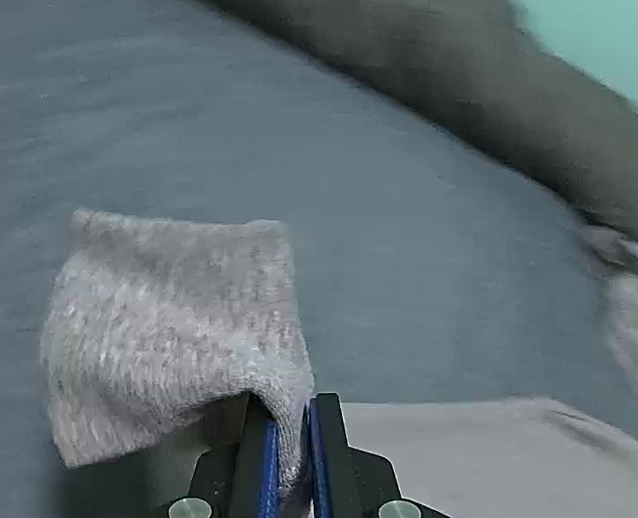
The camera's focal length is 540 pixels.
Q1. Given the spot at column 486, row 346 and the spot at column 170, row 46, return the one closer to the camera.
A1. the spot at column 486, row 346

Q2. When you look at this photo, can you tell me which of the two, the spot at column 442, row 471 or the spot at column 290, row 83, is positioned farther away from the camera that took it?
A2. the spot at column 290, row 83

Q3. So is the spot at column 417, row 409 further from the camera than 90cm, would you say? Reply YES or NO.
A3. NO

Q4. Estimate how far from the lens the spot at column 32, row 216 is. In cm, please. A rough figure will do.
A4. 33cm

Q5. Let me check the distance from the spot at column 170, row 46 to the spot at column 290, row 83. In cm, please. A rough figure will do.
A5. 15cm

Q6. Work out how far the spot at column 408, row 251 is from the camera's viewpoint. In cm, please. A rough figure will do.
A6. 51cm

